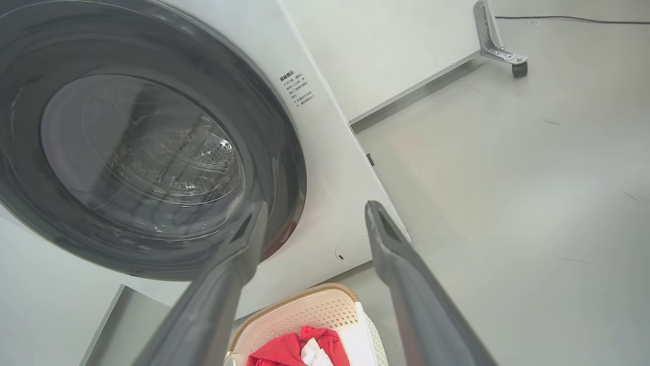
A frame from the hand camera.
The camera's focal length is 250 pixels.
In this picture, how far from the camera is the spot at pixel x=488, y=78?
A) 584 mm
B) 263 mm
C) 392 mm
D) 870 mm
D
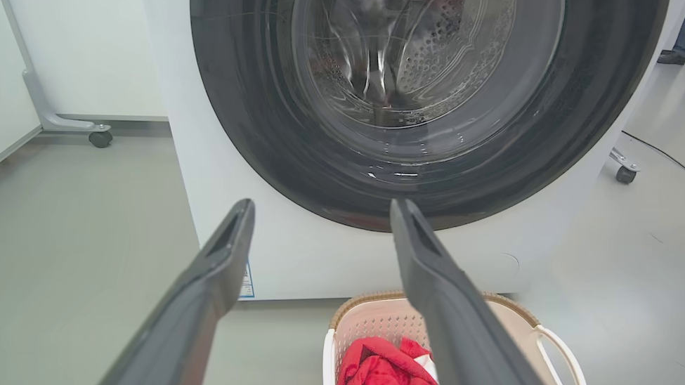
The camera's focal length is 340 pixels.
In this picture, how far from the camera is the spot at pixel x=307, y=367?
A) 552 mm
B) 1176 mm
A
